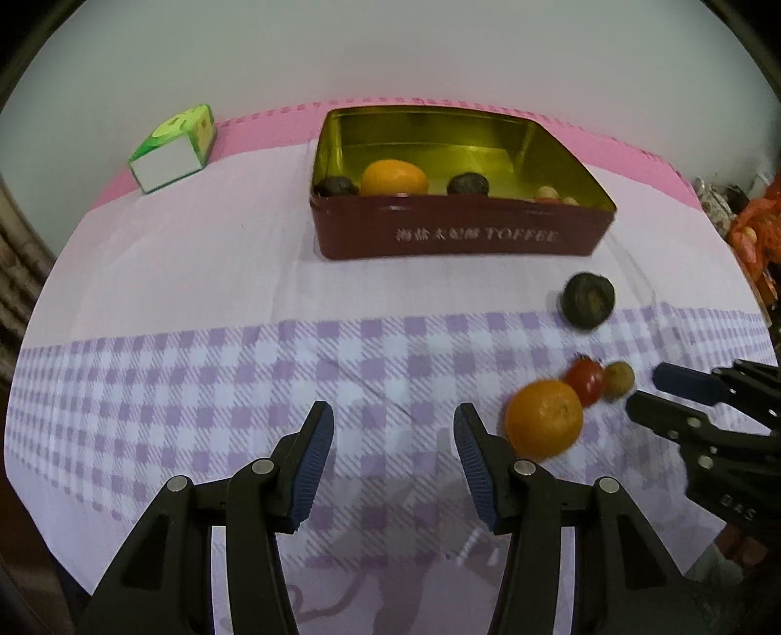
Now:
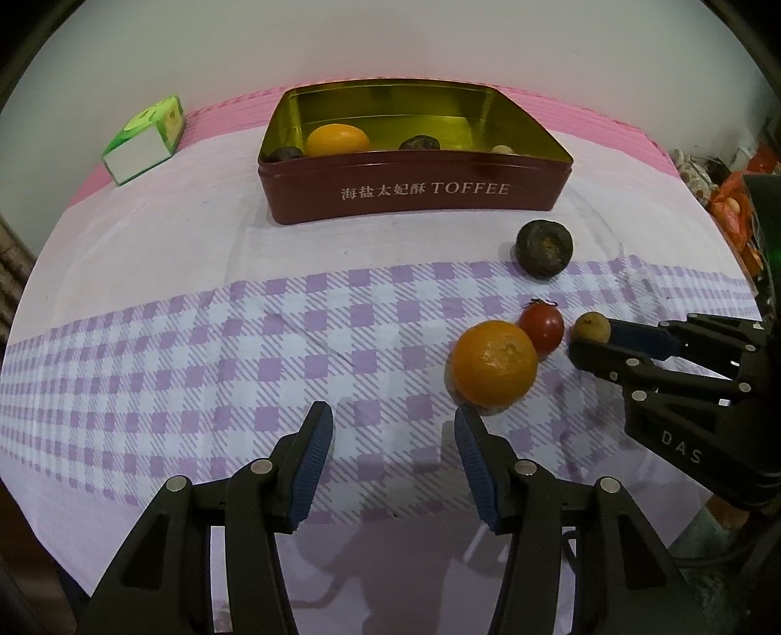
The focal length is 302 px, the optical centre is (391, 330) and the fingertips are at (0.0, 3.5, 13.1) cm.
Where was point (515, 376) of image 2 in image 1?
[565, 434]
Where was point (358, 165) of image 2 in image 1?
[415, 207]
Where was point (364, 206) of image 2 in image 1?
[417, 248]
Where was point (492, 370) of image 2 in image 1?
[547, 430]
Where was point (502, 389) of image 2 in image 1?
[553, 445]
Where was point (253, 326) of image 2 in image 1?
[305, 370]
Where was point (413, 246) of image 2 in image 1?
[465, 294]
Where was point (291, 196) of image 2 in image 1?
[343, 232]
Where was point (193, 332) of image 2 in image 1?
[237, 369]
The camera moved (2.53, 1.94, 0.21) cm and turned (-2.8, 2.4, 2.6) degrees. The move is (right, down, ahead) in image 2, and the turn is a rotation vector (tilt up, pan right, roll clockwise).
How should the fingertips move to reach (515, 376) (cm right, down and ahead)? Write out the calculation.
In image 1: (565, 434)
Lens distortion: too large to triangulate
Depth by eye ≈ 12.4 cm
Right of the camera ≈ 5.5 cm
Down from the camera ≈ 2.0 cm
From the fingertips = (right, down, depth) − fingertips = (5.5, 2.0, 12.4) − (0.0, 3.5, 13.1) = (5.5, -1.5, -0.7) cm
Between the fingers? no
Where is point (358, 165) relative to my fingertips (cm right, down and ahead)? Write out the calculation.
In image 1: (415, 207)
Lens distortion: too large to triangulate
Depth by eye ≈ 16.5 cm
Right of the camera ≈ -2.1 cm
Down from the camera ≈ -10.1 cm
From the fingertips = (right, down, depth) − fingertips = (-2.1, -10.1, 16.5) − (0.0, 3.5, 13.1) = (-2.1, -13.6, 3.4) cm
Between the fingers? no
